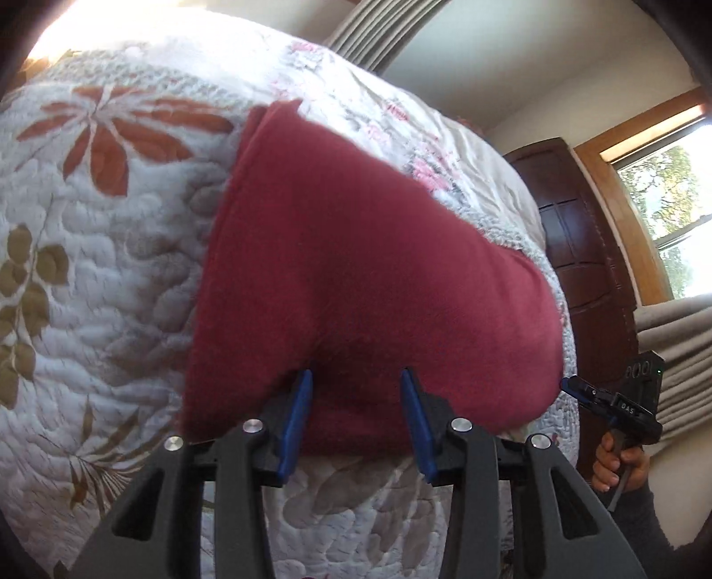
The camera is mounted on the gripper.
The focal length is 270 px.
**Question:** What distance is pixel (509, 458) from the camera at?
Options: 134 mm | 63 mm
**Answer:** 63 mm

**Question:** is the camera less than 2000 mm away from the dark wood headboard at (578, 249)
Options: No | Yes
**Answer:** Yes

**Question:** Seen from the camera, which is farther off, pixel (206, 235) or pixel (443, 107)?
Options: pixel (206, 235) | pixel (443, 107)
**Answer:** pixel (443, 107)

